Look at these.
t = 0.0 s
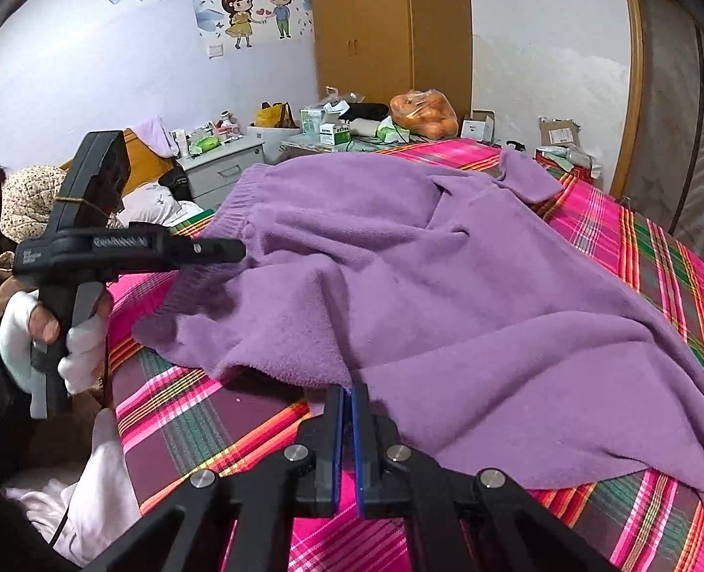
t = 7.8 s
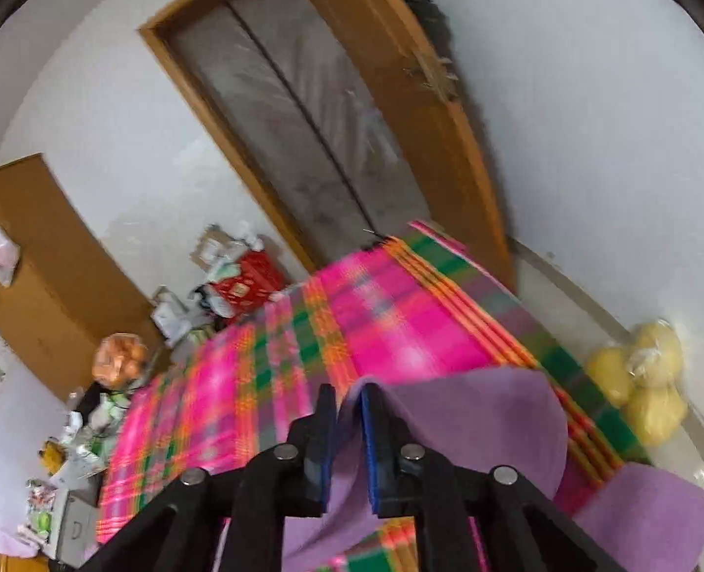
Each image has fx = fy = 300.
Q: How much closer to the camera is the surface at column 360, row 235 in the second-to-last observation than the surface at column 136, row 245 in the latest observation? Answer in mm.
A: 1221
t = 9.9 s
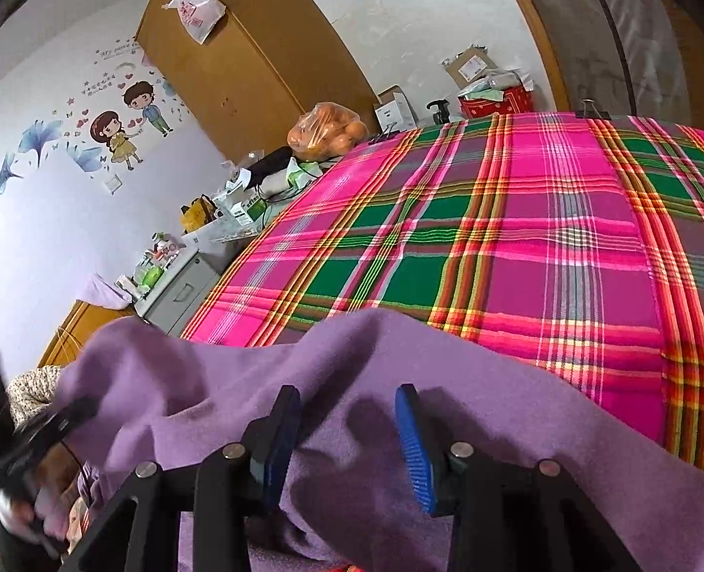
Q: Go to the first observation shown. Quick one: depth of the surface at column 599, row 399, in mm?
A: 121
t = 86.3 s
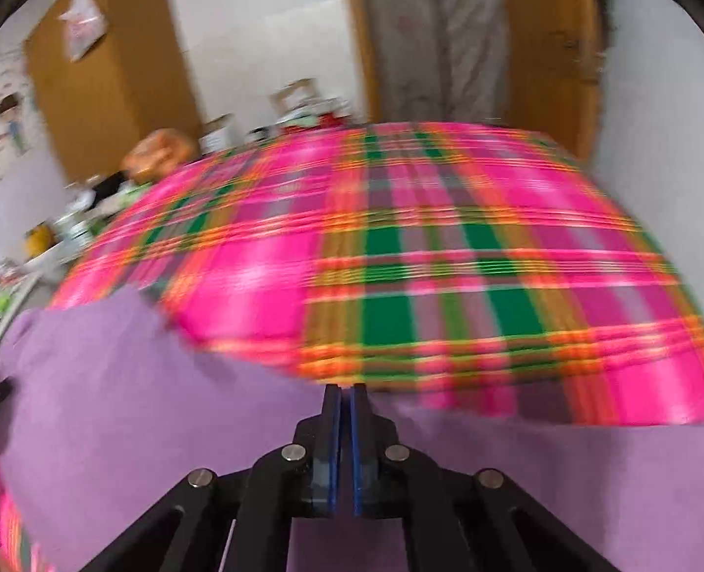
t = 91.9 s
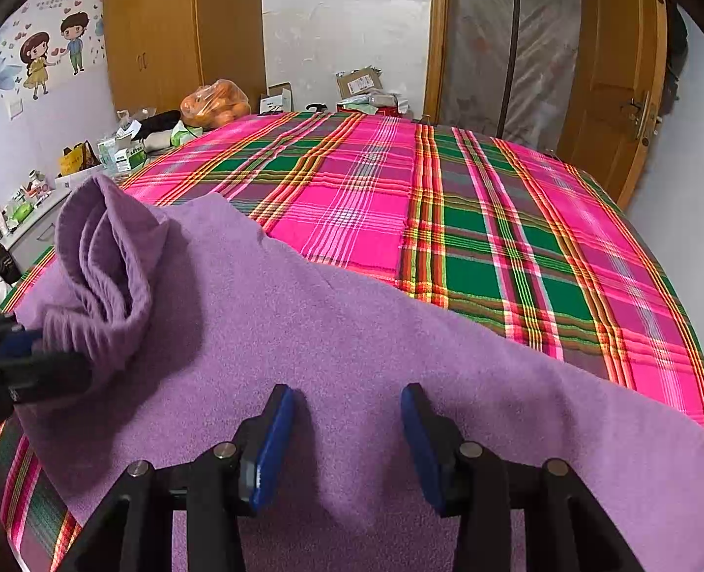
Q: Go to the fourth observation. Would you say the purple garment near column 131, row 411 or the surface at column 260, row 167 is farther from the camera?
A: surface at column 260, row 167
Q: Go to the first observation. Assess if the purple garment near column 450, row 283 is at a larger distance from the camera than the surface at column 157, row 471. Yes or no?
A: yes
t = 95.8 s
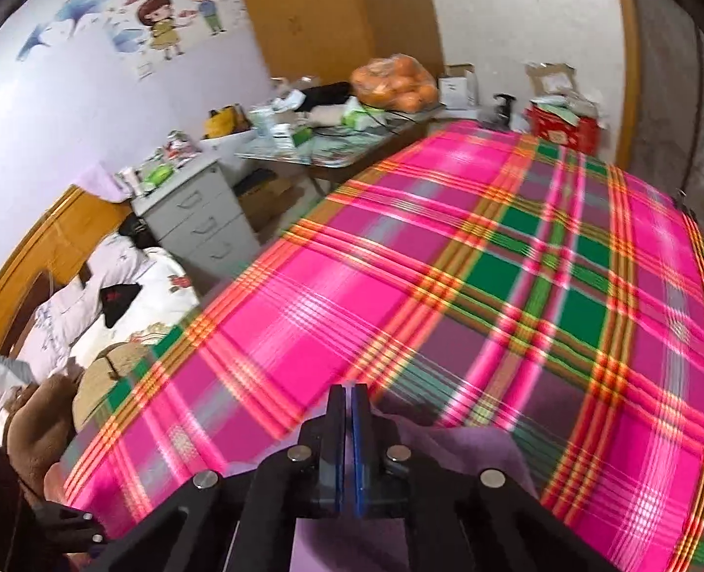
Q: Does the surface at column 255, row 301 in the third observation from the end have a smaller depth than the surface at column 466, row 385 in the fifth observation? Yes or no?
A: no
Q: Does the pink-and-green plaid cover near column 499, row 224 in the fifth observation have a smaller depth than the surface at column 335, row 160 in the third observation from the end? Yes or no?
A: yes
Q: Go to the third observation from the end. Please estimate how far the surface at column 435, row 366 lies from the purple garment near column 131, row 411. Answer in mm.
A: 173
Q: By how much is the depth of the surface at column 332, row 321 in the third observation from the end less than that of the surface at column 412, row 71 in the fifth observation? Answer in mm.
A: 1088
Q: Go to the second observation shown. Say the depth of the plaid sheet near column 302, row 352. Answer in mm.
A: 380
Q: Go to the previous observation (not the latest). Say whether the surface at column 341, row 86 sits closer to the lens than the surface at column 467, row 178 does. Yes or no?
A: no
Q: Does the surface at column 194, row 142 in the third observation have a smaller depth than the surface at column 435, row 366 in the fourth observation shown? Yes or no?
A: no
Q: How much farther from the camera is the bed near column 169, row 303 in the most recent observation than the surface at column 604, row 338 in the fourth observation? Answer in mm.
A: 656
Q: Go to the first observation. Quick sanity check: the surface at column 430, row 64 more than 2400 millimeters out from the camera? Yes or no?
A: no
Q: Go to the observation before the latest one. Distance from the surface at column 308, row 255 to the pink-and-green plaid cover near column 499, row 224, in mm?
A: 167
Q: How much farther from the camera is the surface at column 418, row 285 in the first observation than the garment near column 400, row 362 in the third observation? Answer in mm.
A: 50
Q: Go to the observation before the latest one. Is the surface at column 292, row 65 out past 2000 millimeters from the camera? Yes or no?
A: no
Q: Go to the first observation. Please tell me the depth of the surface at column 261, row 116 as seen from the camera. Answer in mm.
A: 1446
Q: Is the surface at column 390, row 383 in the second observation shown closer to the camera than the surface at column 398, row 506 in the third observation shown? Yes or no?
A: no
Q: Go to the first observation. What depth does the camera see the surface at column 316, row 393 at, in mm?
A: 146
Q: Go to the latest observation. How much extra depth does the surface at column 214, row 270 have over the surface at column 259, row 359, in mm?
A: 1090
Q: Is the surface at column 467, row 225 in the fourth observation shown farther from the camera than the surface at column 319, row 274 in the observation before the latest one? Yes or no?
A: yes
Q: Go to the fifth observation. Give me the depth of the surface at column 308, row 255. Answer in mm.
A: 199
